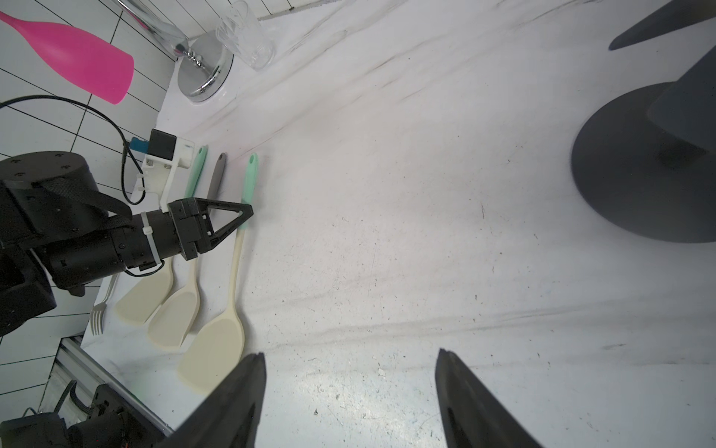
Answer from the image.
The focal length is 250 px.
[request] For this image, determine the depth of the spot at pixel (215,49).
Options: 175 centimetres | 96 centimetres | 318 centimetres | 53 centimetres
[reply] 53 centimetres
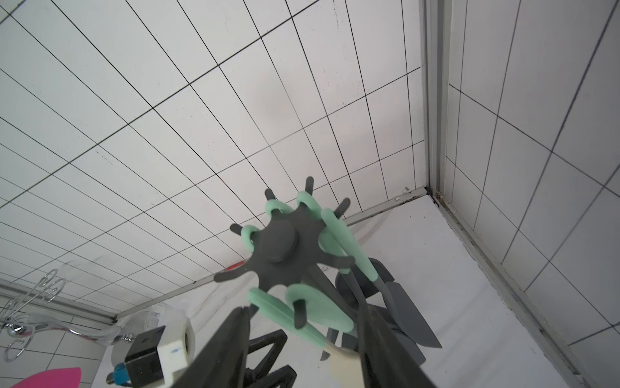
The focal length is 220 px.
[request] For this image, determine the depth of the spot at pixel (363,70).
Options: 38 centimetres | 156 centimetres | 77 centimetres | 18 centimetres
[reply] 38 centimetres
